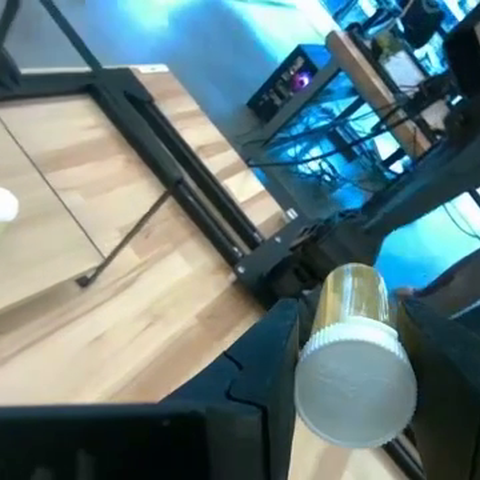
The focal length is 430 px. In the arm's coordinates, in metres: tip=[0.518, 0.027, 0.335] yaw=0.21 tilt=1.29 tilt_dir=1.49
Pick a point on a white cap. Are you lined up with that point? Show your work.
White cap: pixel (354, 350)
Spot straight below the gripper: (342, 319)
Gap right in the image ≈ -0.015 m, ignoring height (the point only appears right of the landing spot because of the viewpoint)
Gap up in the image ≈ -0.022 m
Image right, in the arm's axes = (cos(yaw), sin(yaw)) = (cos(0.21), sin(0.21)) = (0.978, 0.208)
Image up, in the arm's axes = (-sin(yaw), cos(yaw)) = (-0.208, 0.978)
Move = gap right × image right + gap up × image up = -0.015 × (0.978, 0.208) + (-0.022) × (-0.208, 0.978) = (-0.010, -0.025) m
Goal = tip + move = (0.518, 0.027) + (-0.010, -0.025) = (0.508, 0.002) m
Distance to move = √((-0.010)² + (-0.025)²) = 0.027 m
Lined up (within 0.02 m)? 0.027 ≥ 0.02, so no
